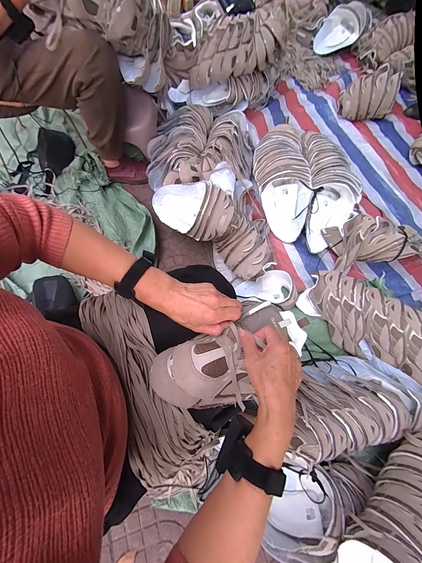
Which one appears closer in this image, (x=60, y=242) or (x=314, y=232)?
(x=60, y=242)

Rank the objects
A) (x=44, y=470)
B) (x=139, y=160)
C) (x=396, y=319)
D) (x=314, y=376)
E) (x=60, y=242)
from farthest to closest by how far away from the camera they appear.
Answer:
(x=139, y=160)
(x=314, y=376)
(x=396, y=319)
(x=60, y=242)
(x=44, y=470)

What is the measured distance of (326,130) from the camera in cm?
110.8

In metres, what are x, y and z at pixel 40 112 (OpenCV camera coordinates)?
(-0.789, -0.782, 1.089)

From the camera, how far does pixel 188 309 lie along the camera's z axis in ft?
1.184

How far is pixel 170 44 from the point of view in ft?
2.429

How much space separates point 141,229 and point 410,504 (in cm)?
96.7

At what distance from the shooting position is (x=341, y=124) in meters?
1.107

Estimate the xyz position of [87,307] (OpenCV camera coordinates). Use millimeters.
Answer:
(-223, 47, 423)

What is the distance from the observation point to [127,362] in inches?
15.23

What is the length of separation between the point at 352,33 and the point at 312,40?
192 millimetres

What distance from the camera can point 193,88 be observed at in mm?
1071

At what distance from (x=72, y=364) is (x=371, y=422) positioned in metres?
0.650

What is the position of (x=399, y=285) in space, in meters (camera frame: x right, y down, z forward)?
(0.656, 0.012, 0.820)

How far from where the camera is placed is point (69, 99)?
2.291 ft

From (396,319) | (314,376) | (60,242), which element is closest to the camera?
(60,242)

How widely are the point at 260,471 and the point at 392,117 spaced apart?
1500 mm

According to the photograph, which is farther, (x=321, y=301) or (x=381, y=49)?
(x=381, y=49)

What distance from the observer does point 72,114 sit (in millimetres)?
1071

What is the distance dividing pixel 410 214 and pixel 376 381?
0.667 meters

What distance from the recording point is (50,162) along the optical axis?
39.80 inches

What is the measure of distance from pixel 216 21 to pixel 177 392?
4.217 feet

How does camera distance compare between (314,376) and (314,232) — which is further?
(314,232)
